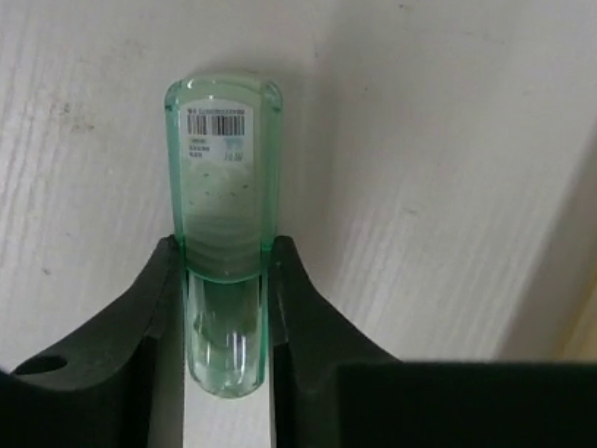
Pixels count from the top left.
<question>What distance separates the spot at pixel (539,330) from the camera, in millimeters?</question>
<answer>166</answer>
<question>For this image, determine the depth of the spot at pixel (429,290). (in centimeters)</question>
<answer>15.9</answer>
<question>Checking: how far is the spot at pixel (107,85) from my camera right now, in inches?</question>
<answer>5.3</answer>
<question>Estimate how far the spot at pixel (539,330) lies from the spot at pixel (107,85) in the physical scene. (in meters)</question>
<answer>0.131</answer>
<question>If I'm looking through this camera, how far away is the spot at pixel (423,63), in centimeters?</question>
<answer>13.8</answer>
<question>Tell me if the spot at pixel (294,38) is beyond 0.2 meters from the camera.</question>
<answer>no</answer>
